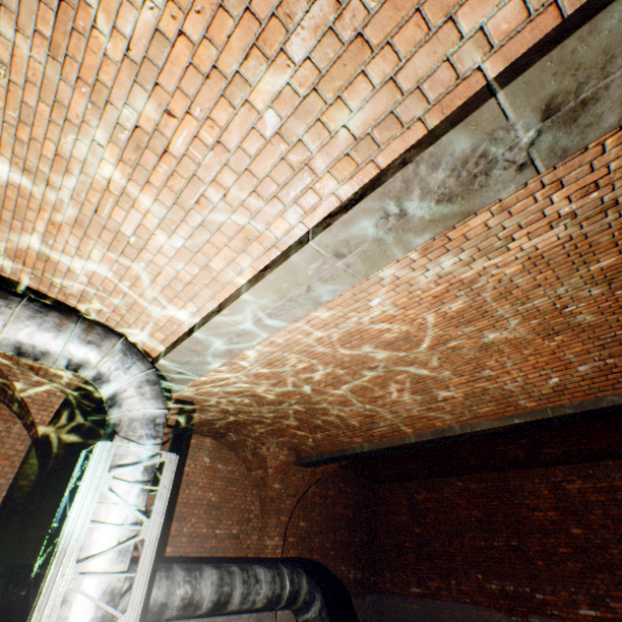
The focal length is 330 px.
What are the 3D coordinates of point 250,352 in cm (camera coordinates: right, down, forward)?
(-75, 51, 399)

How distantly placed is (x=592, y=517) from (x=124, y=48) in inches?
450

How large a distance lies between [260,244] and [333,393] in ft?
12.7

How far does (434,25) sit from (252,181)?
124 cm

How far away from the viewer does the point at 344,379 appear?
5.25 m

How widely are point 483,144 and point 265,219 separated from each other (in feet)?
4.55

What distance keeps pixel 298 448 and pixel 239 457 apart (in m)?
1.82

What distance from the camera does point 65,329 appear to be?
10.8 feet

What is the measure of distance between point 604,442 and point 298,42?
9.78 m

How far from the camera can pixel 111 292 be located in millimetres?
3277

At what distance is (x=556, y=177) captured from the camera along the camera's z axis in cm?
204

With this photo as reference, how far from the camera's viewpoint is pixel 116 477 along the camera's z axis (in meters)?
3.12

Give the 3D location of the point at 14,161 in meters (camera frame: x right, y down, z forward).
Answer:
(-2.12, -1.07, 2.30)

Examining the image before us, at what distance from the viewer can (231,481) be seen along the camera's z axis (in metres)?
8.40

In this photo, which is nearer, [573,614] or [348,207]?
[348,207]

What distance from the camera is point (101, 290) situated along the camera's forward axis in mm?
3285

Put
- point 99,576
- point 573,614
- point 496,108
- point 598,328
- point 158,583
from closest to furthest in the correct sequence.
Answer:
1. point 496,108
2. point 99,576
3. point 598,328
4. point 158,583
5. point 573,614

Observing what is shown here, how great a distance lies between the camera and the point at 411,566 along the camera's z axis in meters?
9.99

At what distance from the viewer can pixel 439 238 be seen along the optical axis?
243 centimetres

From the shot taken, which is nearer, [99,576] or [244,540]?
[99,576]

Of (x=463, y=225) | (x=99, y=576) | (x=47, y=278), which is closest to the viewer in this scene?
(x=463, y=225)

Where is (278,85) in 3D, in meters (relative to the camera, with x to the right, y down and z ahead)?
(-0.17, -1.21, 1.74)

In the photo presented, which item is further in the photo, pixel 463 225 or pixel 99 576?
pixel 99 576
